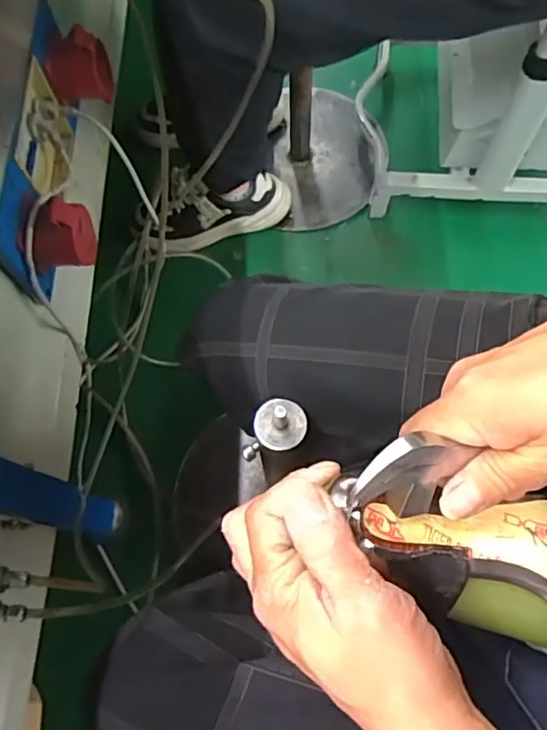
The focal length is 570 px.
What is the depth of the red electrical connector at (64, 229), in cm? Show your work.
Opposite edges: (58, 195), (58, 266)
True size ≈ 8.0 cm
Apparent size = 266 − 195 = 71 px
Depth = focal length × true size ÷ apparent size = 570 × 8.0 ÷ 71 = 64.2 cm
